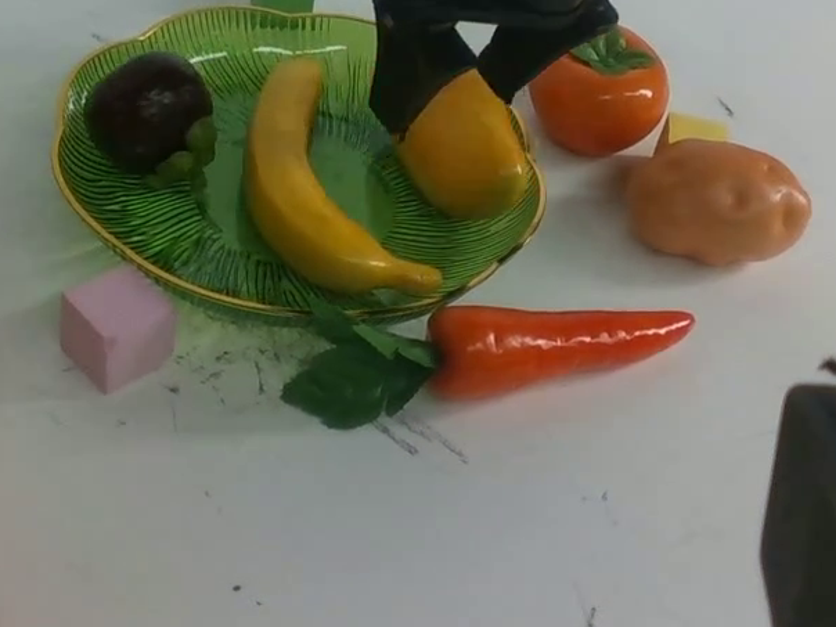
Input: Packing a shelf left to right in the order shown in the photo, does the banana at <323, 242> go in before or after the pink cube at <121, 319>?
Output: after
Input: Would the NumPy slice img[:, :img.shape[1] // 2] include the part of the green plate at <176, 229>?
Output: yes
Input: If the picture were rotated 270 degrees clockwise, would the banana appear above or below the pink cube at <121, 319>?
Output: above
